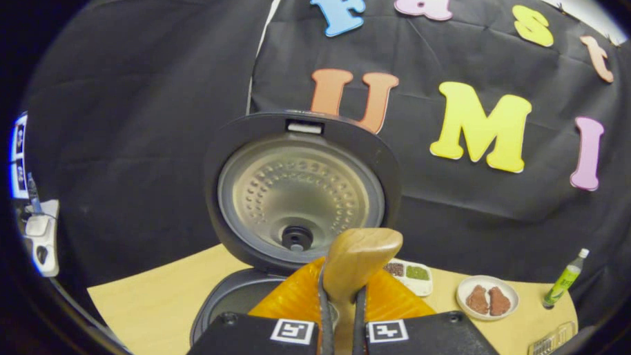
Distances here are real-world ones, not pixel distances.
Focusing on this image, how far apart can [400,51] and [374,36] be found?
0.12m

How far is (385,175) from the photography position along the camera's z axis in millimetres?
192

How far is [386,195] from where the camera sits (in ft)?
0.67

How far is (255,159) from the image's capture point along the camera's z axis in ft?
0.67

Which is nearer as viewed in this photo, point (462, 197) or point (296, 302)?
point (296, 302)

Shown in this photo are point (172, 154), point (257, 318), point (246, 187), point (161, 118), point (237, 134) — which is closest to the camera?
point (257, 318)

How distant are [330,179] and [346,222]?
0.202 ft

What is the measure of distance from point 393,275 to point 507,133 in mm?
646

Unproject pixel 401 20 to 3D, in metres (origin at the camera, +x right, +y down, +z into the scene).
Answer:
(0.308, -0.684, 0.588)

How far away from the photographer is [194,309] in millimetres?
318

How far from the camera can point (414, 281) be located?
48.4 cm

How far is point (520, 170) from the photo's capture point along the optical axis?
50.7 centimetres

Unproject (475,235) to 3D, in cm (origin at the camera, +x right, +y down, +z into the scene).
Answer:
(56.0, 23.9, 60.8)

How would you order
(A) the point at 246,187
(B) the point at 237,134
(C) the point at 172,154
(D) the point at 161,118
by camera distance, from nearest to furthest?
(B) the point at 237,134 < (A) the point at 246,187 < (D) the point at 161,118 < (C) the point at 172,154

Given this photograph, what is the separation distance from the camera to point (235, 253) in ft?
0.89

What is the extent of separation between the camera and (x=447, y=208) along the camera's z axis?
0.65 metres

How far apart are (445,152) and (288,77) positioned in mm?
667

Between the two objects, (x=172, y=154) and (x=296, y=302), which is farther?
(x=172, y=154)

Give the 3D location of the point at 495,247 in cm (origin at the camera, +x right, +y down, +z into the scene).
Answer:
(64.7, 30.0, 56.8)

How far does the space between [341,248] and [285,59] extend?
2.997 feet

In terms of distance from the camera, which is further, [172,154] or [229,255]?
[172,154]

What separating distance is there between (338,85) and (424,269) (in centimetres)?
75.3

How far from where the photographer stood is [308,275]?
11.4 cm
